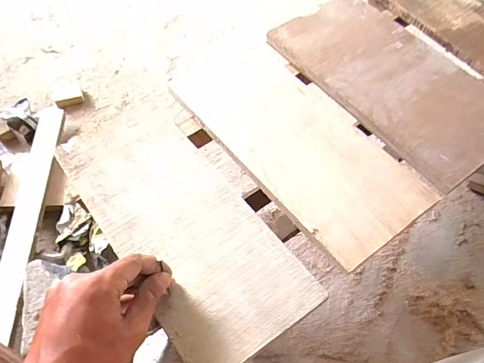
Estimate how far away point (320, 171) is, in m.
0.475
